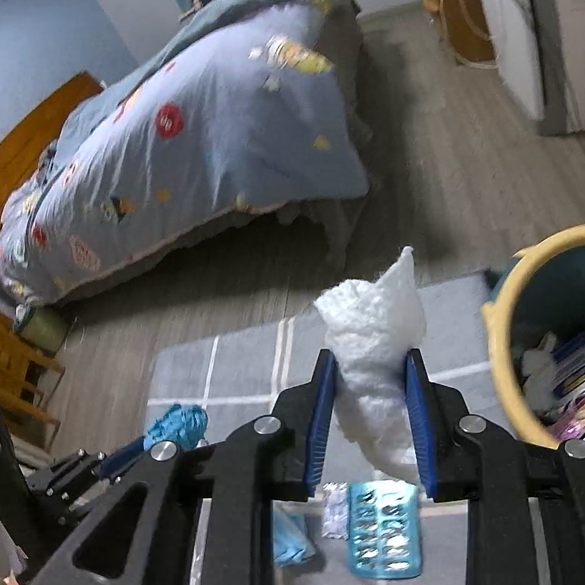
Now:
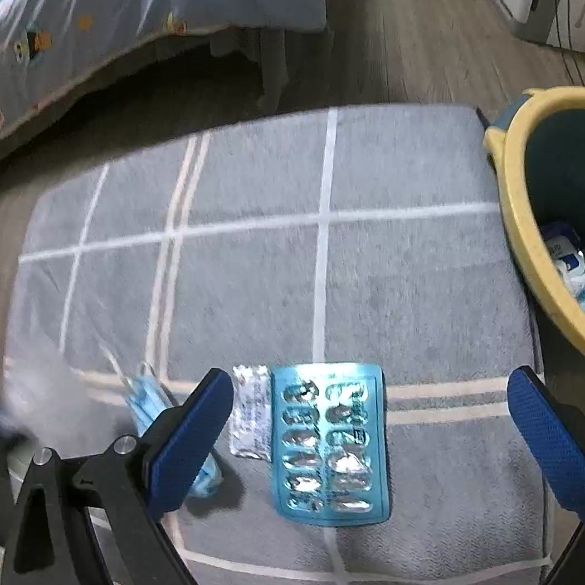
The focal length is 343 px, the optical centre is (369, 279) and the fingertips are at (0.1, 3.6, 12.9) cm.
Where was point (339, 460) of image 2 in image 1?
[389, 538]
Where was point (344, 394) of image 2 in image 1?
[392, 498]
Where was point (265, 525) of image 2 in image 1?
[341, 580]
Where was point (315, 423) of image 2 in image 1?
[374, 516]
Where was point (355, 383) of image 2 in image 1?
[400, 492]
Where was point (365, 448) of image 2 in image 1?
[405, 530]
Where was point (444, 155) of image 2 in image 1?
[457, 327]
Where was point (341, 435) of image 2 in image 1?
[391, 523]
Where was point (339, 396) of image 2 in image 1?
[389, 499]
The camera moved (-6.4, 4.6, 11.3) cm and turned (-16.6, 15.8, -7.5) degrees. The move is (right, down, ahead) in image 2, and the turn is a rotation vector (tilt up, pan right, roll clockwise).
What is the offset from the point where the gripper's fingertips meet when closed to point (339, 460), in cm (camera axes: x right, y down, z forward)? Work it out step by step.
In image 1: (389, 538)
Lens distortion: large, but it mostly cancels out here
Corrected for the turn = (389, 538) rotated by (16.6, -15.8, 7.5) degrees = (273, 407)
Parallax in x = 273 - 339 = -66 px
Pixels from centre = 273 - 369 = -96 px
Depth = (focal length · move right - pixels from centre · move ahead) / parallax = (343 · (-6.4) - (-96) · 11.3) / (-66) = (-2195.2 - (-1084.8)) / (-66) = -1110.4 / (-66) = 16.8 cm
Right of the camera ≈ -1.6 cm
Down from the camera ≈ 9.9 cm
From the fingertips = (right, down, depth) - fingertips = (-1.6, 9.9, 16.8) - (0.1, 3.6, 12.9) = (-1.7, 6.3, 3.9) cm
Would the fingertips close on that exact spot? no
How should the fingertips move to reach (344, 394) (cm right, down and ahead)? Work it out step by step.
In image 1: (392, 498)
Lens distortion: large, but it mostly cancels out here
Corrected for the turn = (392, 498) rotated by (16.6, -15.8, 7.5) degrees = (279, 376)
Parallax in x = 279 - 344 = -65 px
Pixels from centre = 279 - 369 = -90 px
Depth = (focal length · move right - pixels from centre · move ahead) / parallax = (343 · (-6.4) - (-90) · 11.3) / (-65) = (-2195.2 - (-1017)) / (-65) = -1178.2 / (-65) = 18.1 cm
Right of the camera ≈ -1.4 cm
Down from the camera ≈ 6.4 cm
From the fingertips = (right, down, depth) - fingertips = (-1.4, 6.4, 18.1) - (0.1, 3.6, 12.9) = (-1.5, 2.8, 5.2) cm
Would the fingertips close on that exact spot? no
